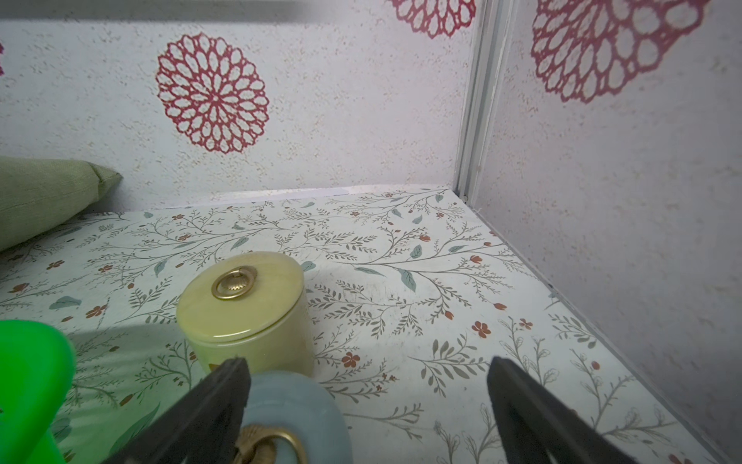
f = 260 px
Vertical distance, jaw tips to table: 12cm
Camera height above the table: 21cm
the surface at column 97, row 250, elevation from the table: 0cm
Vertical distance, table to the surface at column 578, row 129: 14cm
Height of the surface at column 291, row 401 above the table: 7cm
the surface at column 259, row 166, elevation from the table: 5cm
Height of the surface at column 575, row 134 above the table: 13cm
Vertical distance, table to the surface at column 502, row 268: 0cm
